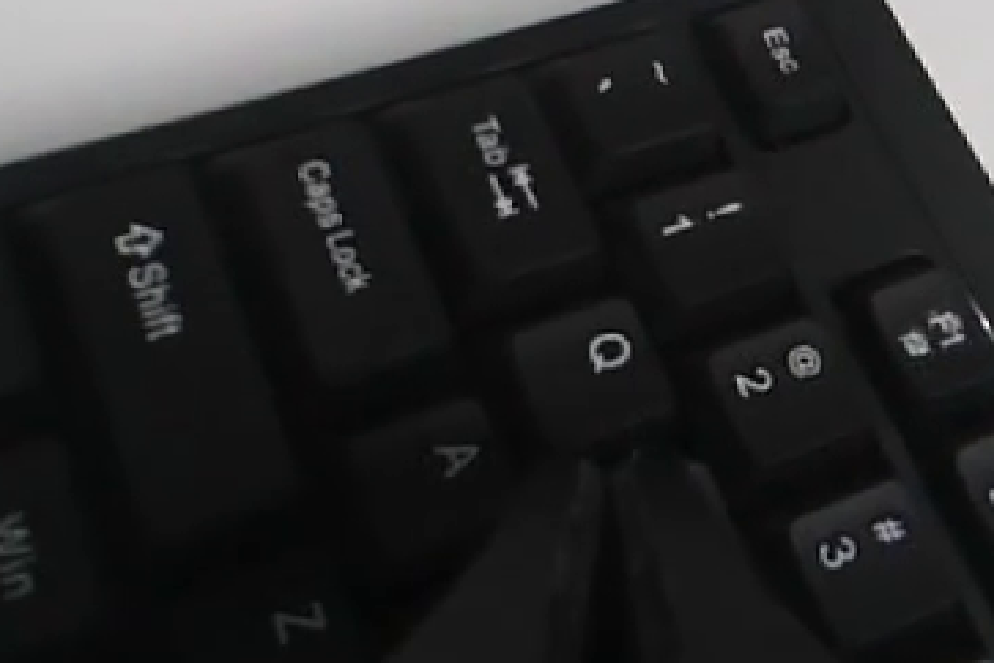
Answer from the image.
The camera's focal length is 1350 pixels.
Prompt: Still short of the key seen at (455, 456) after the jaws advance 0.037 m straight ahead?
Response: no

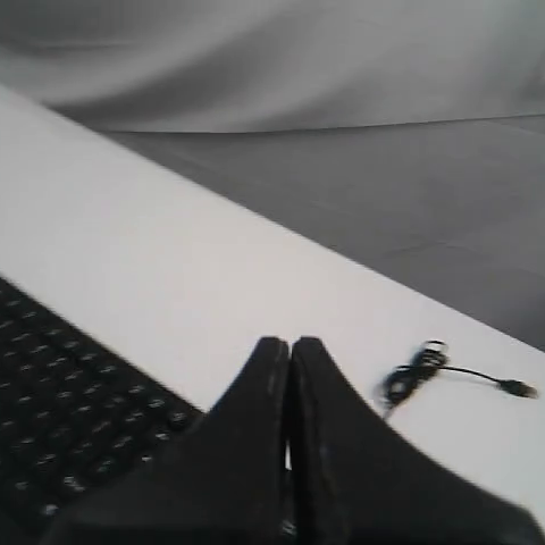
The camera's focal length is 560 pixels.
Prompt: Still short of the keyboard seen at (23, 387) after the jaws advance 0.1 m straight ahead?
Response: yes

